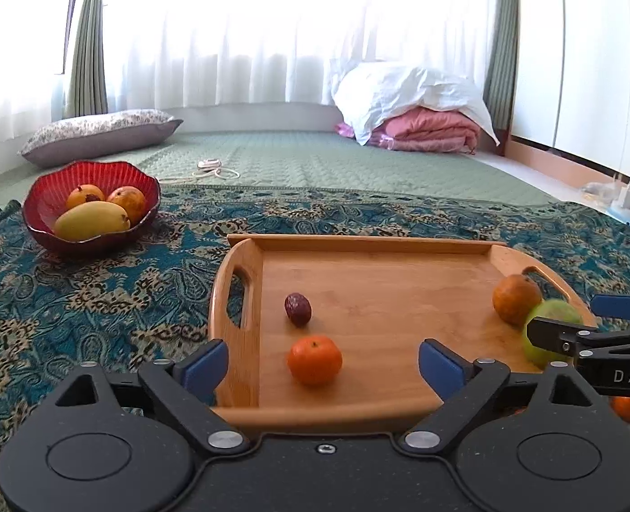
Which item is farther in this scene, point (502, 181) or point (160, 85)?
point (160, 85)

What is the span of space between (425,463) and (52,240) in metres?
0.440

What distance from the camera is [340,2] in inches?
52.06

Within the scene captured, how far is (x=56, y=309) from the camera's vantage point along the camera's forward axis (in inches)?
10.47

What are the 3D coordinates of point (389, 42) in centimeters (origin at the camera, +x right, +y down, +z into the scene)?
(37.8, -111.0, 146.2)

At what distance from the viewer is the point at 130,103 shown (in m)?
1.420

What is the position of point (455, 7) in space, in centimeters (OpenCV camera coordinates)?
(75.9, -137.8, 135.7)

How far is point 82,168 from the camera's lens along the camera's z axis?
45.2 cm

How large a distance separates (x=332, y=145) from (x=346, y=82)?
413 mm

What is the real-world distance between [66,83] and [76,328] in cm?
158.2

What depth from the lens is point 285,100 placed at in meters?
1.541

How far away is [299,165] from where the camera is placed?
87.9 cm

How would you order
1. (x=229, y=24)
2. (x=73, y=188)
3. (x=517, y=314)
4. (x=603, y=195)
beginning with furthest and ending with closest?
(x=229, y=24) → (x=603, y=195) → (x=73, y=188) → (x=517, y=314)

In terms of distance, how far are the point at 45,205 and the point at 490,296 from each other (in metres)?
0.592

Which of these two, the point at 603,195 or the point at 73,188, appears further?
the point at 603,195

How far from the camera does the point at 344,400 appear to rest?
211 millimetres

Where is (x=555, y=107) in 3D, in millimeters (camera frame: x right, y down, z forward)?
(1095, -691, 1137)

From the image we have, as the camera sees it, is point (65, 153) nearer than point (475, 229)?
No

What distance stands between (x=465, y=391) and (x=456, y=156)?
1433mm

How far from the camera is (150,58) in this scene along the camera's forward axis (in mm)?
1329

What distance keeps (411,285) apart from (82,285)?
36.4cm

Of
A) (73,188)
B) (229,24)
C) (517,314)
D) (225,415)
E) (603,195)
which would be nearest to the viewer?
(225,415)

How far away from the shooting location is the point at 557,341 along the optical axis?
151 mm
